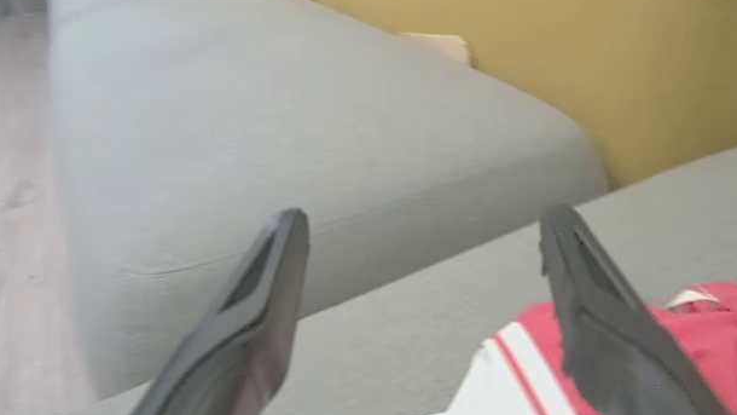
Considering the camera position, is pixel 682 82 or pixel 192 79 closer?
pixel 682 82

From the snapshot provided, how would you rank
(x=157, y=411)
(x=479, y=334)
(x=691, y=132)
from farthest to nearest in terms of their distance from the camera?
(x=691, y=132), (x=479, y=334), (x=157, y=411)

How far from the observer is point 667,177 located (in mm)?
505

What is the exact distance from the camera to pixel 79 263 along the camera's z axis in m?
0.57

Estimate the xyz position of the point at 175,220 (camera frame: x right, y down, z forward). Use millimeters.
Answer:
(-166, 11, 530)

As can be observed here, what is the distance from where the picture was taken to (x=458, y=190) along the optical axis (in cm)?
58.6

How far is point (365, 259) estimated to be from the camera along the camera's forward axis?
1.800 feet

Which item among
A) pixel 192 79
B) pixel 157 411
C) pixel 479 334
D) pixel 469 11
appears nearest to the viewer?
pixel 157 411

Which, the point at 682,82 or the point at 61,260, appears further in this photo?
the point at 61,260

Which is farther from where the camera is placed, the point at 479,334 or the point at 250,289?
the point at 479,334

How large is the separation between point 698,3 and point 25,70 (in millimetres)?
2262

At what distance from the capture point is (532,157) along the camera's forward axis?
62.8 centimetres

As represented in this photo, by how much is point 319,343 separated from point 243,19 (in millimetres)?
849

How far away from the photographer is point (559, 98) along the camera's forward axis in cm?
76.8

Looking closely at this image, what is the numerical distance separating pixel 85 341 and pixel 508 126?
47.1 cm

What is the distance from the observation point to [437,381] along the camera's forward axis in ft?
1.00

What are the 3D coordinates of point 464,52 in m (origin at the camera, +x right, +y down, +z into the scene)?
(0.155, -0.249, 0.929)

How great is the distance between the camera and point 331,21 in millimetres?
1065

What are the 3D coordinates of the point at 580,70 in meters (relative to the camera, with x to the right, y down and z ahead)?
(0.269, -0.173, 0.721)

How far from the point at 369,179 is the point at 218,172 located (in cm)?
14.3

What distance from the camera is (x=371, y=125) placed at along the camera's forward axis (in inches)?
25.26

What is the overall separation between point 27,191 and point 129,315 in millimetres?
1025
